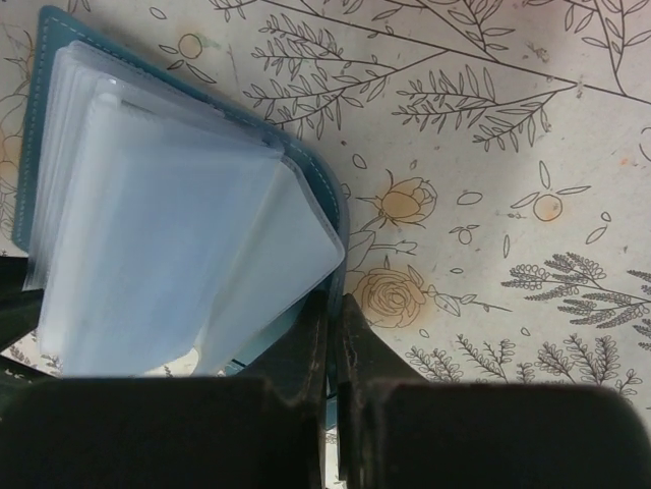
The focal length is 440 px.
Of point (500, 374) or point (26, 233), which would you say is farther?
point (26, 233)

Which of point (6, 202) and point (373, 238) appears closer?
point (373, 238)

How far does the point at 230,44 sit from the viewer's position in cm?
14.7

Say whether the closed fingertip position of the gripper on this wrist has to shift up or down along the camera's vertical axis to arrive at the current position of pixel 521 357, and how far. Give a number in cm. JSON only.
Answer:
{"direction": "down", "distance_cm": 2.4}

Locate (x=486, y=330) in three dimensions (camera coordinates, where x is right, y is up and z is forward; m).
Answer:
(0.062, -0.033, 0.166)

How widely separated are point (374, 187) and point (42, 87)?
130 mm

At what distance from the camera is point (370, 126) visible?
14.7 centimetres

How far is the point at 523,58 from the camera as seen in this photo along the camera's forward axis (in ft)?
0.426

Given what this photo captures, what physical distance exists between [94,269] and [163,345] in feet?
0.145

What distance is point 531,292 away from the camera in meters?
0.157

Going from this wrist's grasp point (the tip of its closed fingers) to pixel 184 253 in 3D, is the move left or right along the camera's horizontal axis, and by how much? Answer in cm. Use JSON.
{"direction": "left", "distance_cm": 5.0}

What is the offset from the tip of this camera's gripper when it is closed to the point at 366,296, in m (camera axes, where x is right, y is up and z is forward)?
(0.013, 0.000, 0.022)

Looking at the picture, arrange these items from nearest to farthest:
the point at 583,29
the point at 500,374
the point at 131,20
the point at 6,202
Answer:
the point at 583,29 → the point at 131,20 → the point at 500,374 → the point at 6,202

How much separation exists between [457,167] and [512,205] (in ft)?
0.074

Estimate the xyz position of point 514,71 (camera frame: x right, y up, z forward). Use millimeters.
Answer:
(57, 52, 132)

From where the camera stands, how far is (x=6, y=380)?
23.9 centimetres

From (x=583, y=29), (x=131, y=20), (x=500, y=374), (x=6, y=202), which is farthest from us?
(x=6, y=202)

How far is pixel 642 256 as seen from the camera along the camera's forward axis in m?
0.144

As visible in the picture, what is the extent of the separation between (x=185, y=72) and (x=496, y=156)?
11.0cm

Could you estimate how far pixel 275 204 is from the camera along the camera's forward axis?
15.3 centimetres

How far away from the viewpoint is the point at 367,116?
0.480 feet

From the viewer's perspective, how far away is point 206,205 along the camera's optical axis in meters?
0.141

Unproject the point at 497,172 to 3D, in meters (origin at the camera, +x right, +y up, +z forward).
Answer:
(0.057, 0.024, 0.144)

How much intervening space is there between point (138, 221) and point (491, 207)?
11.4 centimetres

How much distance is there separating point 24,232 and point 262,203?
0.385 feet

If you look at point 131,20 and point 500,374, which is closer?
point 131,20

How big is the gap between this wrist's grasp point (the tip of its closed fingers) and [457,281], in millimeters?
48
